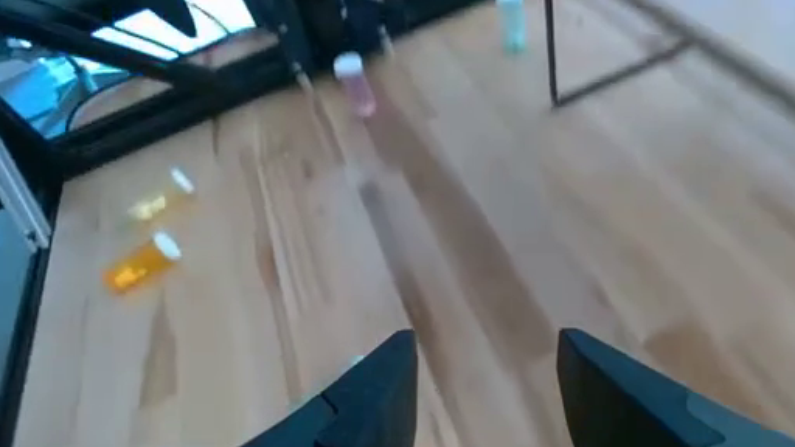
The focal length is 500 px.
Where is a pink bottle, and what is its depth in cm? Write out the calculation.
Position in the image: (350, 73)
Edge pixels: (343, 53), (365, 116)
Span in pixels = sqrt((365 - 343)^2 + (116 - 53)^2) = 67 px
Actual span: about 6.5 cm
Depth = focal length * actual span / span in pixels = 500 * 6.5 / 67 = 48.5 cm
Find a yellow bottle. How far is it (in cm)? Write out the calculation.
Position in the image: (156, 255)
Edge pixels: (111, 288), (174, 241)
Span in pixels = sqrt((174 - 111)^2 + (288 - 241)^2) = 79 px
Actual span: about 6.7 cm
Depth = focal length * actual span / span in pixels = 500 * 6.7 / 79 = 42.4 cm
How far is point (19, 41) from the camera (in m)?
0.53
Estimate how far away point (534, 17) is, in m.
0.57
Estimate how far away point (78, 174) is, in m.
0.58
